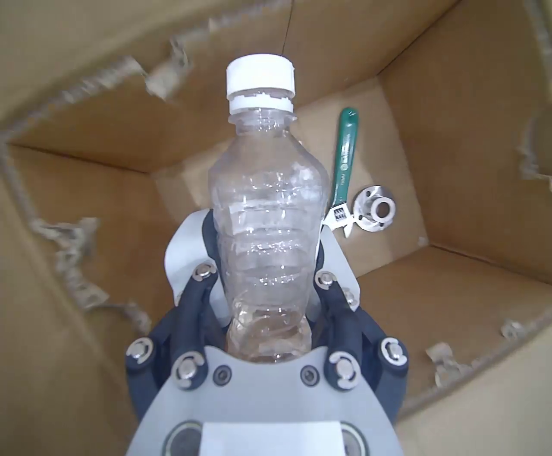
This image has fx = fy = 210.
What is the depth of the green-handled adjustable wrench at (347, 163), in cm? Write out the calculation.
True size ≈ 14.8 cm
Endpoints: (337, 227), (356, 110)
Size in the image = √((356 − 337)² + (227 − 110)²) = 119 px
Depth = focal length × true size ÷ size in the image = 210 × 14.8 ÷ 119 = 26.1 cm
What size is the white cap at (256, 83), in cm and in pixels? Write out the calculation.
True size ≈ 3.0 cm
Endpoints: (226, 84), (294, 82)
Size in the image = √((294 − 226)² + (84 − 82)²) = 68 px
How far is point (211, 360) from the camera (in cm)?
6.4
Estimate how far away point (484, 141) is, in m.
0.180
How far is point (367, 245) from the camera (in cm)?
28.4
